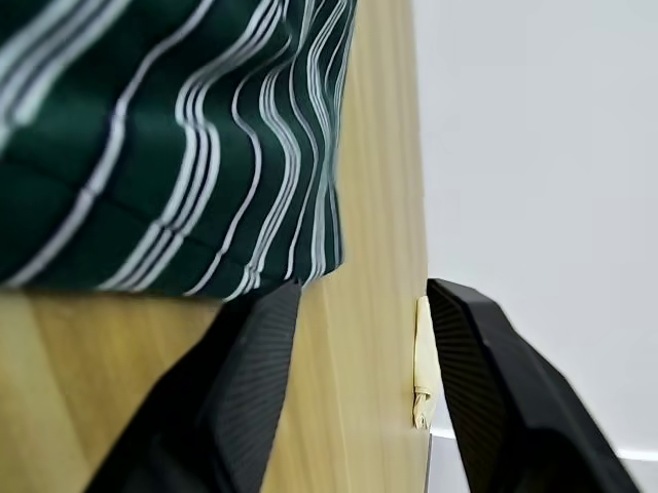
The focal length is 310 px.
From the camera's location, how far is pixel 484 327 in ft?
0.220

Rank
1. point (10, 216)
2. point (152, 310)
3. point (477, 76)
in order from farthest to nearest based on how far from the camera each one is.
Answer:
1. point (477, 76)
2. point (152, 310)
3. point (10, 216)

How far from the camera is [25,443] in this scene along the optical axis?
0.078 m

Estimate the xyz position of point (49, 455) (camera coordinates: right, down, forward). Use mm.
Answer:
(-78, 52, 83)

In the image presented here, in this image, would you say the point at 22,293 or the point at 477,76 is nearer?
the point at 22,293

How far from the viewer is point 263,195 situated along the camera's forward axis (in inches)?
4.79

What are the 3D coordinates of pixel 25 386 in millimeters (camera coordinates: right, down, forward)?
(-79, 32, 78)

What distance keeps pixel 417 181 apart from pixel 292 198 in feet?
1.423

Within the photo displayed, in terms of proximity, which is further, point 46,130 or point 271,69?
point 271,69

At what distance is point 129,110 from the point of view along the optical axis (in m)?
0.081

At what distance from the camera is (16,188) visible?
0.215ft

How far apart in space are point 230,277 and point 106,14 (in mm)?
77

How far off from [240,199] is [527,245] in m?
0.591

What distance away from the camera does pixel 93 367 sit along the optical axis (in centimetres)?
9.1

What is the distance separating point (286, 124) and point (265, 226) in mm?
45

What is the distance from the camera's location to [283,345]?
0.087 meters

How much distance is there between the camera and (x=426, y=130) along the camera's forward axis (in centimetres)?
55.8

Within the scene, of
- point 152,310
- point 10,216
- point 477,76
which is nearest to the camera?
point 10,216

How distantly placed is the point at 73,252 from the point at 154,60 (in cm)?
5.5

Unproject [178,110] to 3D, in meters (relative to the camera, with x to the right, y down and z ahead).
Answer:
(-0.045, -0.044, 0.089)

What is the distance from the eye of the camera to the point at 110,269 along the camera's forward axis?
0.283 feet

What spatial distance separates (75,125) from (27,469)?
0.289ft

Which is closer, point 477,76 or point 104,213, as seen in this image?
point 104,213
